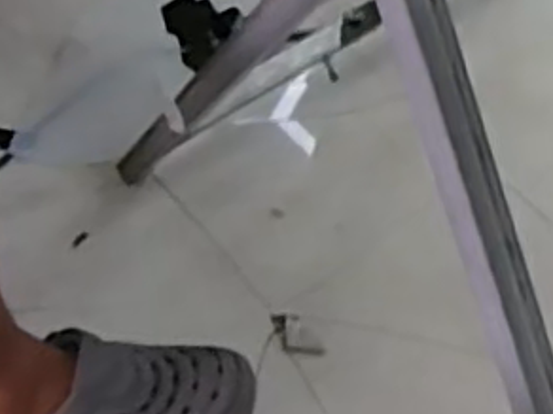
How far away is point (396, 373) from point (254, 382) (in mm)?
134

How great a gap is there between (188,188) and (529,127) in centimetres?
36.0

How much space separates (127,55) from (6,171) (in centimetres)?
19.1

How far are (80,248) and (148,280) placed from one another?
11.2 centimetres

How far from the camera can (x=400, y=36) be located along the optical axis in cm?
57.8

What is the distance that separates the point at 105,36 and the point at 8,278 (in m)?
0.338

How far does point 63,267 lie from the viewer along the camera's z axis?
1064 mm

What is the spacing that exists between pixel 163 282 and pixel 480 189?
1.499ft

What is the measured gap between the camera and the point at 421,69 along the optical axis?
581mm

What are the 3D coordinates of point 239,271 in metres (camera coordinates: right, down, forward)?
(-0.035, 0.061, 1.054)

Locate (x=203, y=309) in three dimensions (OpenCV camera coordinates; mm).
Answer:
(-66, 92, 1003)

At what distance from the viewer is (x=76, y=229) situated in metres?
1.111

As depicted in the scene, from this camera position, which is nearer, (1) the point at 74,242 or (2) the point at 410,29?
(2) the point at 410,29

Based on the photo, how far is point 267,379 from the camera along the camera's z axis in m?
0.980

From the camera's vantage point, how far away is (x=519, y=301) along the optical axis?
637mm

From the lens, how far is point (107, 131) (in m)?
1.170

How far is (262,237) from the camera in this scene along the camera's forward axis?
3.515 feet

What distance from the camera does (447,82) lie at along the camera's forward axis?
0.585 meters

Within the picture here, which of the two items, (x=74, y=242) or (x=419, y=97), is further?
(x=74, y=242)

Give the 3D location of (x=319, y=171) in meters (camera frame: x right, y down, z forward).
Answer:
(0.041, -0.035, 1.093)
